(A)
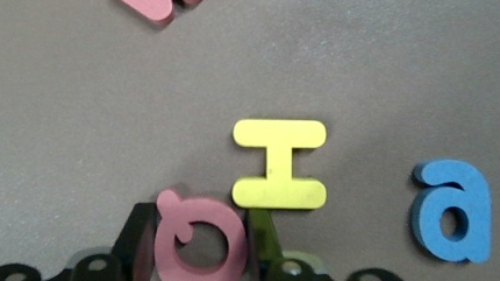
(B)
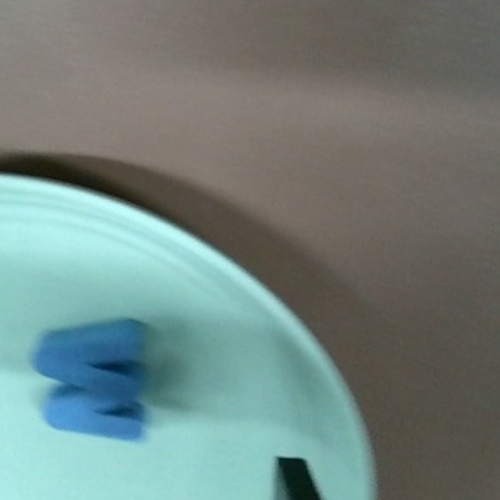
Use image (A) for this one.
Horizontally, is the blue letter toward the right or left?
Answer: right
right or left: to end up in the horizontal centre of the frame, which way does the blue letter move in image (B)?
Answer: right
